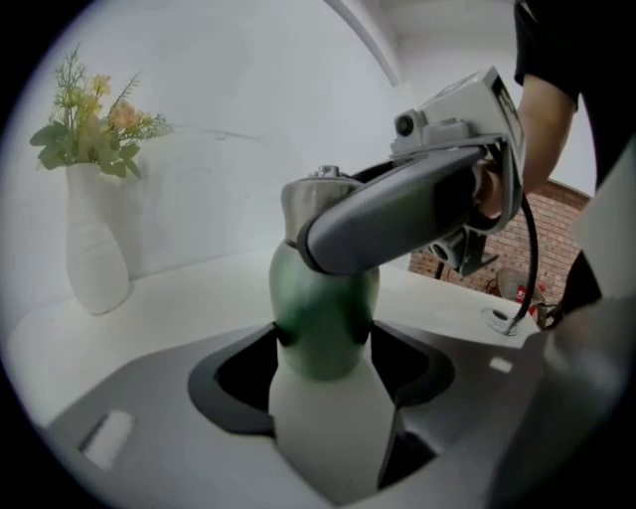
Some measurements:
What's the z-distance of the travel cup at (319, 299) from the camera? Tell me briefly. Answer: The depth is 87 mm.
I'd like the distance from the camera to point (402, 142). Tell me briefly. Answer: 94 mm from the camera.
What's the distance from my viewpoint to point (412, 183)? Tell me briefly. Answer: The depth is 42 mm.
For point (181, 257) and point (326, 292), whose distance to the camera is larger? Tell me briefly. Answer: My answer is point (181, 257).
Is point (420, 277) further back in the scene than point (425, 335)? Answer: yes
Depth of point (399, 243) from the viewer? Tell me briefly. Answer: Around 47 mm.
Determine the distance from the travel cup at (319, 299) to point (399, 243). Tell me briefly. Answer: Around 57 mm, point to point.
